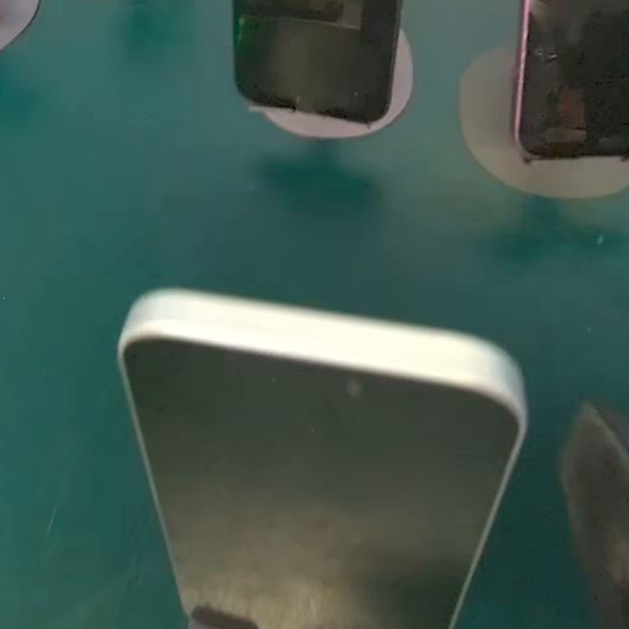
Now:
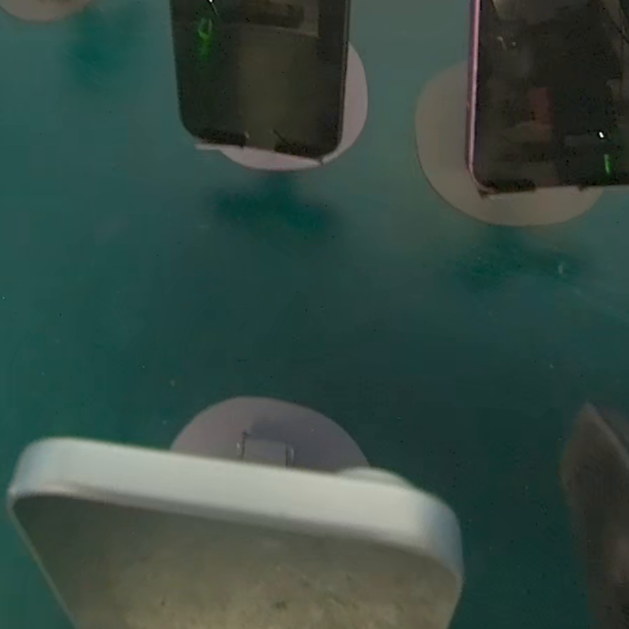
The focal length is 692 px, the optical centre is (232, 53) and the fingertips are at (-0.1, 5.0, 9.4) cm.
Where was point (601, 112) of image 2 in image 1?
out of view
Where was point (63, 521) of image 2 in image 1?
[165, 369]
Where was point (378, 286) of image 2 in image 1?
[421, 253]
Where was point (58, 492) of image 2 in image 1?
[168, 335]
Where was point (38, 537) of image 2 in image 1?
[139, 390]
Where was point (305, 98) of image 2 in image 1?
[357, 66]
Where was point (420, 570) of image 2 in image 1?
[487, 422]
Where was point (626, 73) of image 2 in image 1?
out of view
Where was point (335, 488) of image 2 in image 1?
[413, 344]
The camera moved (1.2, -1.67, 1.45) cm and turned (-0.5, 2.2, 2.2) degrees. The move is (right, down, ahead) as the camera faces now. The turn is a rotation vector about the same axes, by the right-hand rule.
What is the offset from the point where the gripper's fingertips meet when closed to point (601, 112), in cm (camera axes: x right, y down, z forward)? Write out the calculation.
In image 1: out of view, so can't triangulate
Depth by eye ≈ 25.0 cm
Right of the camera = (x − centre x) × depth / focal length = (601 − 232) × 25.0 / 692 = 13.3 cm
Down from the camera = (y − centre y) × depth / focal length = (112 − 53) × 25.0 / 692 = 2.1 cm
Offset = (right, down, depth) − fingertips = (13.3, 2.1, 25.0) − (-0.1, 5.0, 9.4) = (13.4, -2.9, 15.6) cm
Is that point where the fingertips would close? no
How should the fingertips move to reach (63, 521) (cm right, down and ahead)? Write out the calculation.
In image 1: (165, 369)
Lens distortion: small
Without the rotation = (165, 369) rotated by (0.5, -2.2, -2.2) degrees = (150, 366)
Disparity in y = 366 − 521 = -155 px
Pixels from centre = 366 − 53 = 313 px
Depth = (focal length × move down − pixels from centre × move ahead) / disparity = (692 × (-1.67) − 313 × 1.45) / (-155) = (-1155.64 − 453.85) / (-155) = -1609.49 / (-155) = 10.4 cm
Right of the camera ≈ -2.6 cm
Down from the camera ≈ 6.6 cm
Offset = (right, down, depth) − fingertips = (-2.6, 6.6, 10.4) − (-0.1, 5.0, 9.4) = (-2.5, 1.6, 1.0) cm
Is that point where the fingertips would close? no
